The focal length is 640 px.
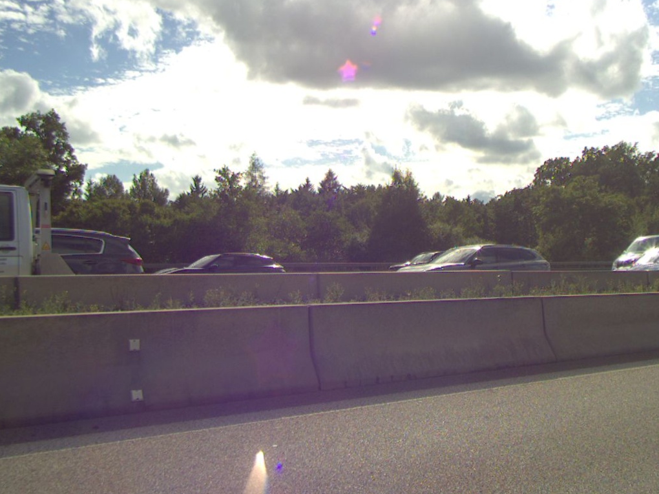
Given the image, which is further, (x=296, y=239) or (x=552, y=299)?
(x=296, y=239)

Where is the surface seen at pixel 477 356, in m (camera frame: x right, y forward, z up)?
(1.75, 7.58, -1.24)

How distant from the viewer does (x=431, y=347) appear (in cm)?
732

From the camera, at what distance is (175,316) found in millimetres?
5841

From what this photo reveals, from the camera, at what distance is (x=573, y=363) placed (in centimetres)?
780

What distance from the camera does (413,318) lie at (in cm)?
730

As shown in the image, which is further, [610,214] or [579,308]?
[610,214]

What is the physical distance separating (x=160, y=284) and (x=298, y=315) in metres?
1.68

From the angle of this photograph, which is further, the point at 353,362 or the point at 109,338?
the point at 353,362

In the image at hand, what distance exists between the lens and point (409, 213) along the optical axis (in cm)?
4351

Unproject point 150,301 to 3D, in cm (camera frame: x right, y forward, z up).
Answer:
(-191, 678, -56)

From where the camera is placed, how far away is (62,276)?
6.52 meters

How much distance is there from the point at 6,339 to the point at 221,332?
1.84 meters

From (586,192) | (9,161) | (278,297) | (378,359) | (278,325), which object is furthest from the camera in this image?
(586,192)

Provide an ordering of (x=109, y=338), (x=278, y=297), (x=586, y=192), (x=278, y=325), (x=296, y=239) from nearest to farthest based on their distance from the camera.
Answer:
(x=109, y=338), (x=278, y=325), (x=278, y=297), (x=296, y=239), (x=586, y=192)

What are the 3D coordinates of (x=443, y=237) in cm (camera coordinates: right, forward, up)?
(818, 4570, 66)

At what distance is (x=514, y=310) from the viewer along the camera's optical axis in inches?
321

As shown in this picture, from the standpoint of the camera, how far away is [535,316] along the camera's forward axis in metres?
8.35

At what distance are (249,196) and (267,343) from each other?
29.3 meters

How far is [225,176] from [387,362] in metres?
30.7

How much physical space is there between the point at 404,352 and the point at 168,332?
264 centimetres

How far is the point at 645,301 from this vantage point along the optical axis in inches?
379

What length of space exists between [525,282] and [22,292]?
23.8 ft
